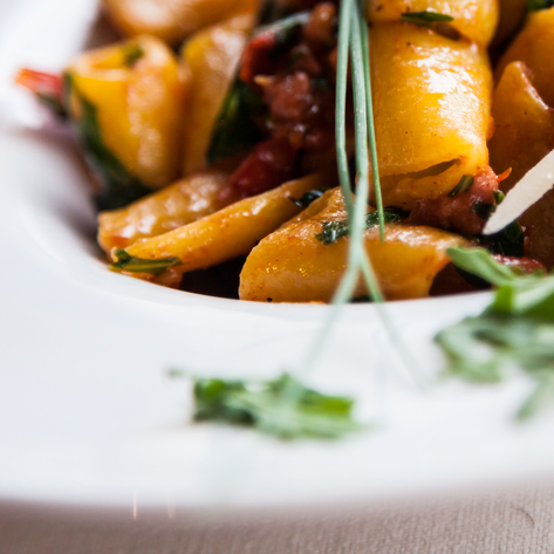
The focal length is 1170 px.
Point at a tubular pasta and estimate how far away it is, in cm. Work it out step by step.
Pixel: (325, 264)
Edge pixels: (245, 266), (467, 243)
Apparent size = sqrt((467 - 245)**2 + (266 - 243)**2) = 223 px
Physical size ~ 3.7 cm
Depth = focal length * physical size / apparent size = 1170 * 3.7 / 223 = 19.4 cm
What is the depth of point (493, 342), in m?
0.157
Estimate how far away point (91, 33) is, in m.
0.278
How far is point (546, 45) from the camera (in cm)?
21.0
